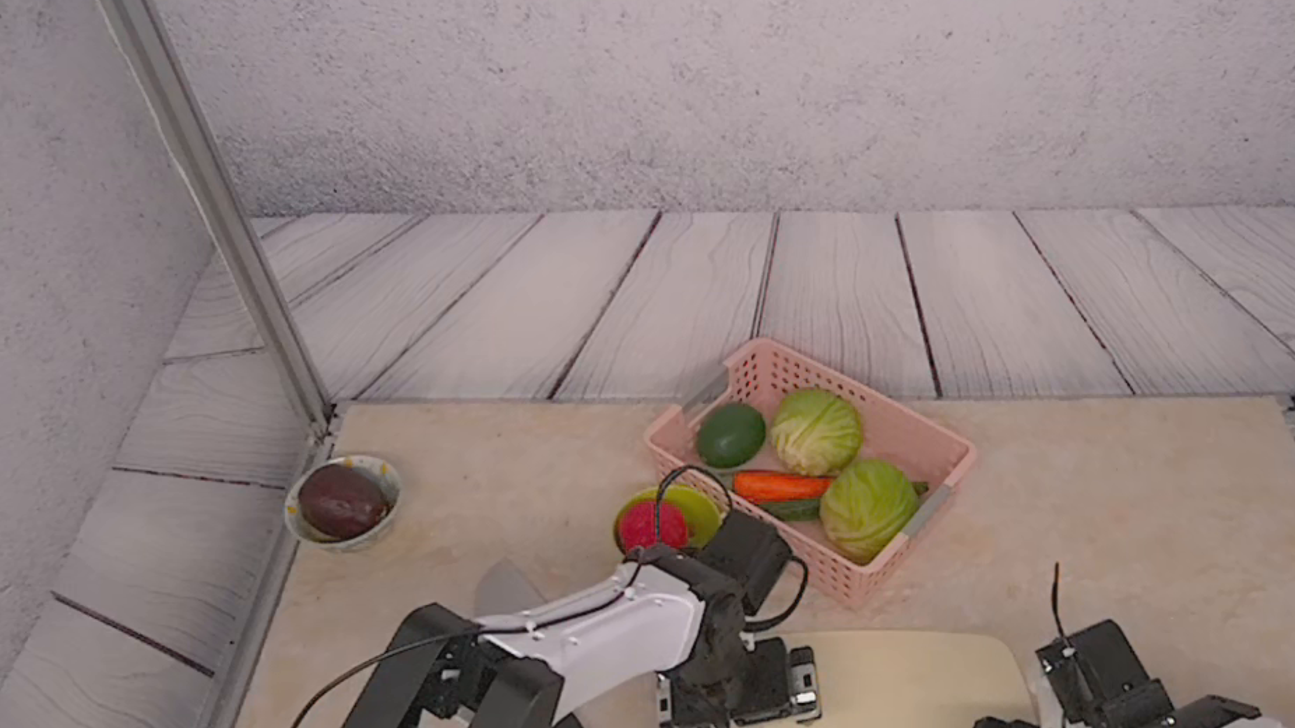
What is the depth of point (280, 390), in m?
1.21
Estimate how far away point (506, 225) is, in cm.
109.2
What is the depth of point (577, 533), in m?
1.11
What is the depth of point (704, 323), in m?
1.19
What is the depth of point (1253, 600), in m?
1.06
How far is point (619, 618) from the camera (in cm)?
63.5
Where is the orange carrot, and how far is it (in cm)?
(755, 485), 112.0 cm
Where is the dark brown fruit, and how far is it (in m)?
(338, 499), 1.065 m
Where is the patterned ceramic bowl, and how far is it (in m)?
(384, 471), 1.118 m
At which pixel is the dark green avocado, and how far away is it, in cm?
(729, 433), 115.0 cm
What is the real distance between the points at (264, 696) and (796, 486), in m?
0.56
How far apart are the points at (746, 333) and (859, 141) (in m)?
0.26
